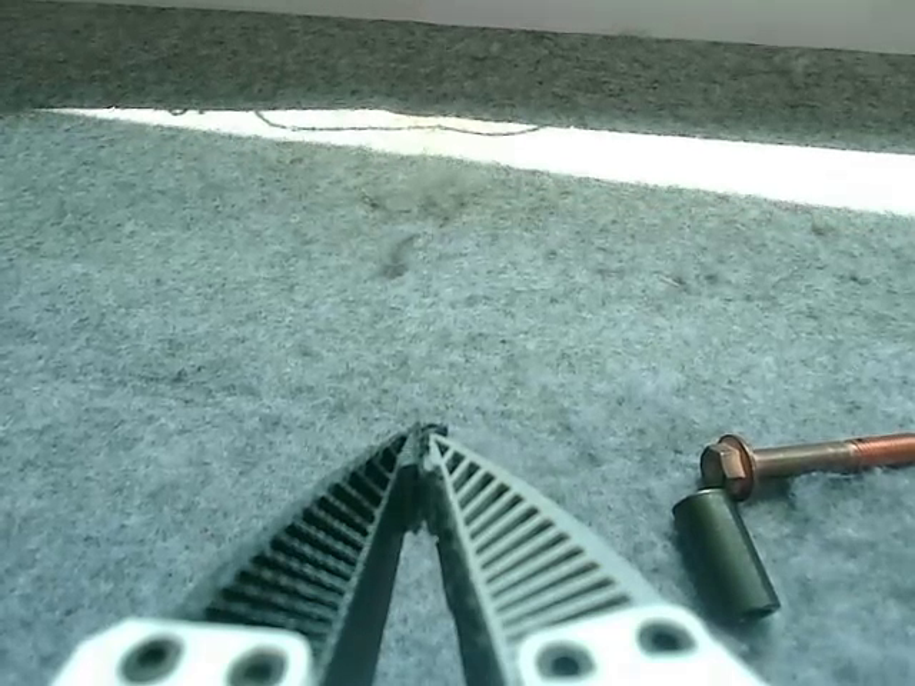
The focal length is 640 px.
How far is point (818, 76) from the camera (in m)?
0.377
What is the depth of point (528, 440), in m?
0.224
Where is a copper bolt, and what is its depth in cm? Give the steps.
Location: (732, 465)
Endpoints: (701, 467), (879, 466)
Size in pixels = sqrt((879 - 701)**2 + (467 - 466)**2) = 178 px
Real size ~ 6.0 cm
Distance from the camera = focal length * real size / size in pixels = 640 * 6.0 / 178 = 21.6 cm
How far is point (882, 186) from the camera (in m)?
0.312
